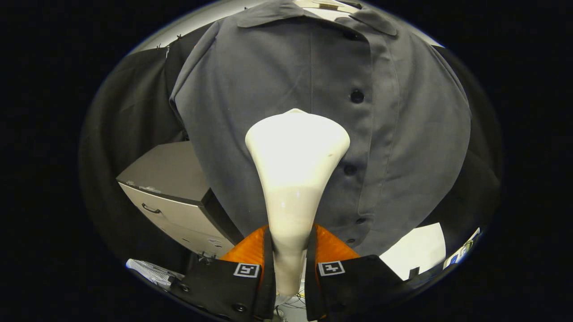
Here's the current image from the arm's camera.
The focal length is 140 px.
Euclidean distance the white garment steamer @ 295,179 to point 335,112 (centimeters)	8.7
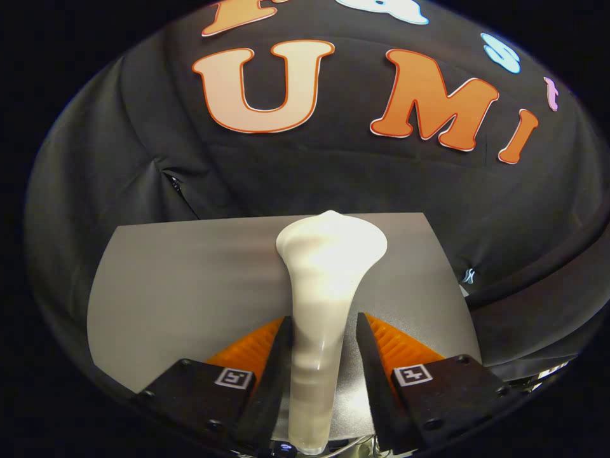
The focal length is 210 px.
Euclidean distance point 181,213 to point 442,107 (centimeters)	92.3
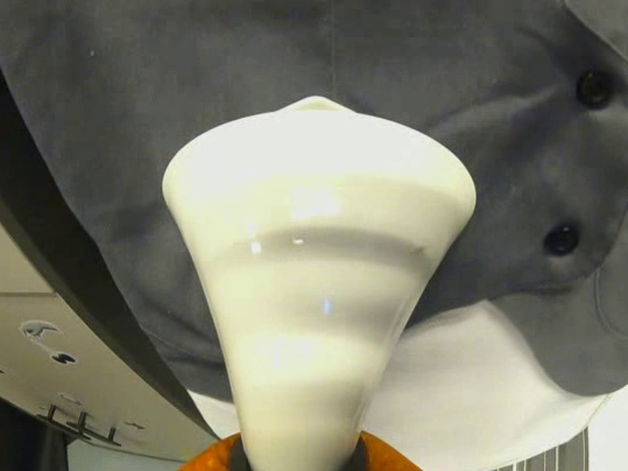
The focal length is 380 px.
Euclidean distance the cream-white garment steamer @ 312,294 to point 280,318 (centimeters)	1.3
